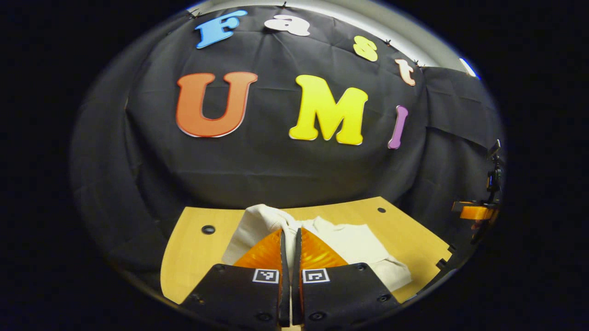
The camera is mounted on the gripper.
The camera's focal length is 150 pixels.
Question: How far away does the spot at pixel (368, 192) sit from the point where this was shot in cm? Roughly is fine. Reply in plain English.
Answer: Along the camera's viewing axis, the spot at pixel (368, 192) is 77 centimeters out.

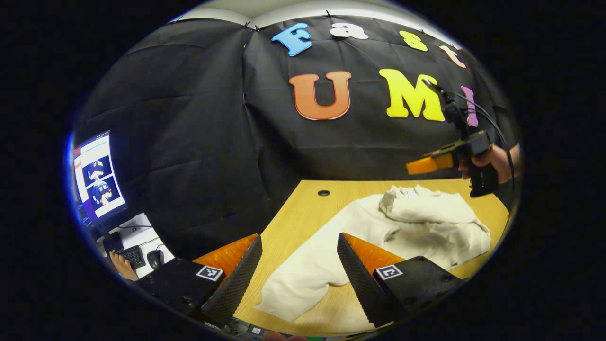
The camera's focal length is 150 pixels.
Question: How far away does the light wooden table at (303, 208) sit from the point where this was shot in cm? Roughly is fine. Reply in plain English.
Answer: Along the camera's viewing axis, the light wooden table at (303, 208) is 52 centimeters out.

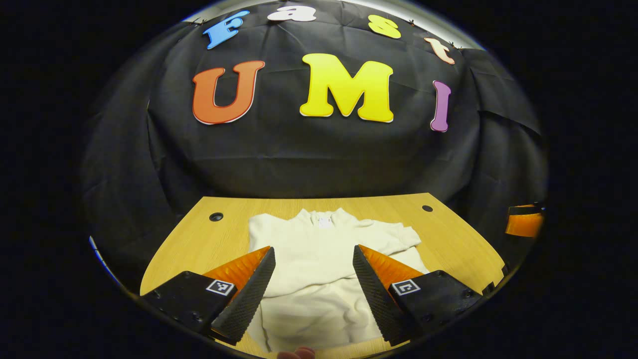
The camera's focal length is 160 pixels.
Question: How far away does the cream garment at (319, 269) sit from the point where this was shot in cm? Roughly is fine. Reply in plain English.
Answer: Along the camera's viewing axis, the cream garment at (319, 269) is 29 centimeters out.

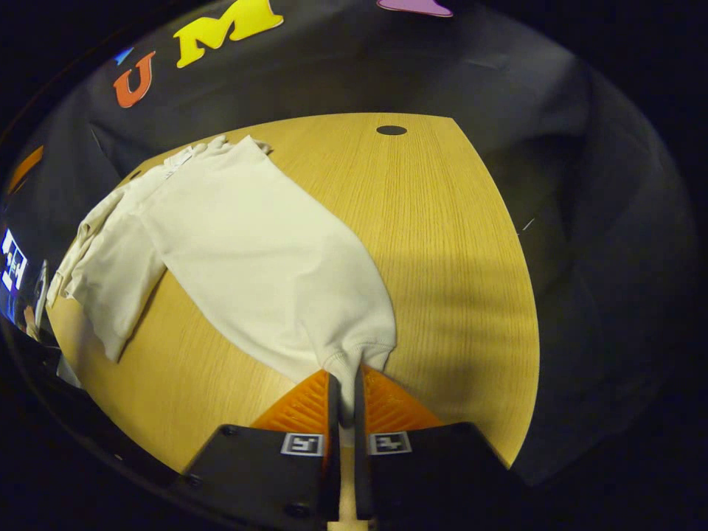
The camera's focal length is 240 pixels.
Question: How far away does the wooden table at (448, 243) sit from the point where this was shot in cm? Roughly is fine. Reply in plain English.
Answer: Along the camera's viewing axis, the wooden table at (448, 243) is 22 centimeters out.

